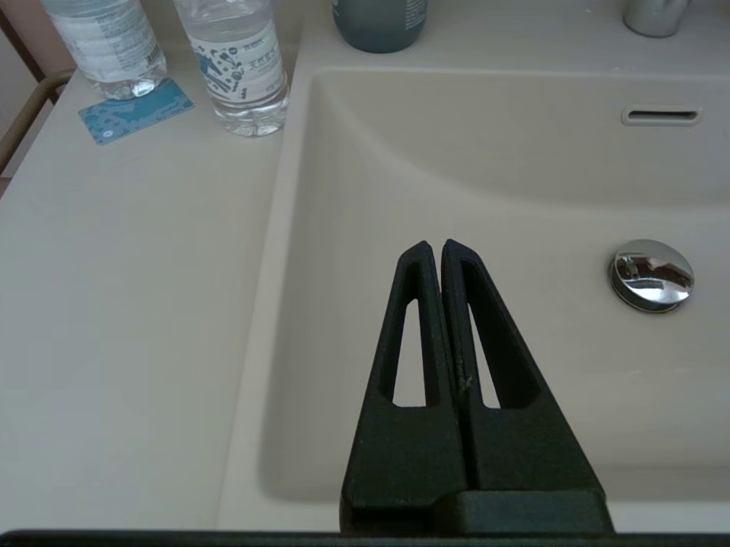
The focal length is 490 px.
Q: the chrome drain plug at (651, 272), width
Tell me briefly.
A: Edge to edge, the chrome drain plug at (651, 272) spans 6.7 cm.
